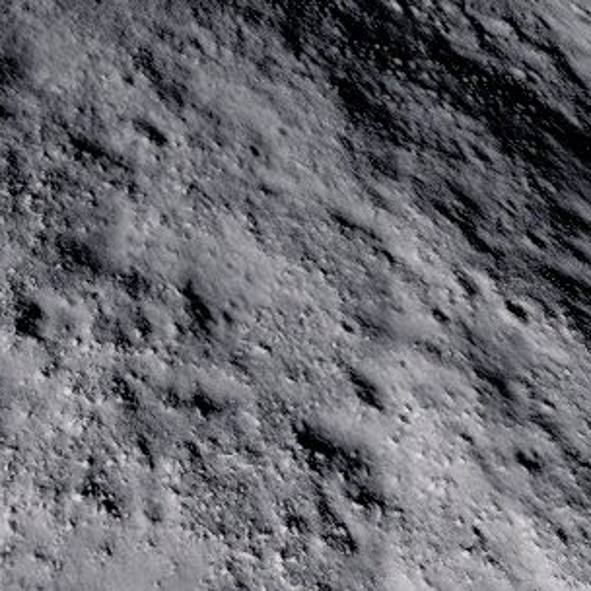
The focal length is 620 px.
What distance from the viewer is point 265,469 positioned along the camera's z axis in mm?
7400

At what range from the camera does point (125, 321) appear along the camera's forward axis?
27.4ft

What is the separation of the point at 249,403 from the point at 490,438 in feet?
10.4

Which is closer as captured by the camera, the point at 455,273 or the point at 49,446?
the point at 49,446

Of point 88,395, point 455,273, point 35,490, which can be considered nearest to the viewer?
point 35,490

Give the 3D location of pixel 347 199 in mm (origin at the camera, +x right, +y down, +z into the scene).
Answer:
(961, -1732, 10921)

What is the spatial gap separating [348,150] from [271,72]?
262 cm

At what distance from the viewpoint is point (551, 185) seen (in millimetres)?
12825

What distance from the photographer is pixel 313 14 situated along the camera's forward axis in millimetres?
15353

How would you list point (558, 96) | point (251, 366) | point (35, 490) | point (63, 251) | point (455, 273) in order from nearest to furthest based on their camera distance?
1. point (35, 490)
2. point (251, 366)
3. point (63, 251)
4. point (455, 273)
5. point (558, 96)

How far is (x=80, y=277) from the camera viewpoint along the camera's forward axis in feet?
28.4

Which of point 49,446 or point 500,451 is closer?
point 49,446

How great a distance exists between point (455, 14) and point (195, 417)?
16.2 meters

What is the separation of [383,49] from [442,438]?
1094cm

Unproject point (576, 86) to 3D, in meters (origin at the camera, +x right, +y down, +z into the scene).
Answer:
(8.78, -6.56, 17.78)

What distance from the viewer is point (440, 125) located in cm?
1347

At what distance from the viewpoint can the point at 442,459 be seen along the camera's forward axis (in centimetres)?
781

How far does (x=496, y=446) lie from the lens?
8.04 metres

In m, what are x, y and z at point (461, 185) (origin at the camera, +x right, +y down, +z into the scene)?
(3.39, -2.24, 12.06)

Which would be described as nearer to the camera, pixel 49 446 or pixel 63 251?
pixel 49 446

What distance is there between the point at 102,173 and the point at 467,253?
6.00m

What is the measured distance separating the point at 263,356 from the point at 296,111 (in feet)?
19.4

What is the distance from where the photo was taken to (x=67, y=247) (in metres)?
8.88
